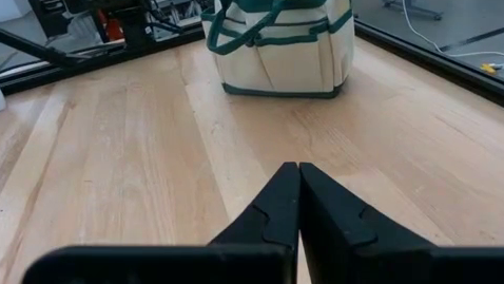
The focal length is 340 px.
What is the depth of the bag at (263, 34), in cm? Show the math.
Real size ≈ 16.5 cm
Edge pixels: (207, 38), (353, 29)
Size in pixels = √((353 − 207)² + (38 − 29)²) = 146 px
Depth = focal length × real size ÷ size in pixels = 340 × 16.5 ÷ 146 = 38.4 cm
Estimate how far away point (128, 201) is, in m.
0.338
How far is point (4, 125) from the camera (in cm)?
54.9
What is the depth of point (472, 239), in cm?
23.7
